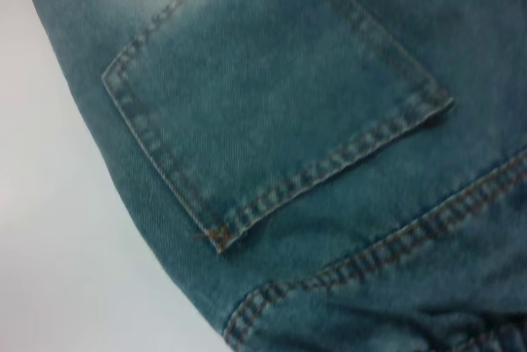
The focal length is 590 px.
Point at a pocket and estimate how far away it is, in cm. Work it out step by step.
Position in the image: (263, 84)
Endpoints: (147, 155), (367, 13)
Size in pixels = √((367 - 147)² + (155 - 13)²) = 262 px
True size ≈ 12.5 cm
Distance = focal length · true size / size in pixels = 590 · 12.5 / 262 = 28.1 cm
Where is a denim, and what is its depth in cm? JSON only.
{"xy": [323, 142], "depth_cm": 26.6}
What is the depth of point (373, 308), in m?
0.237
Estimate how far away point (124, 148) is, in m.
0.292
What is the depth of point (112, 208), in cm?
28.8
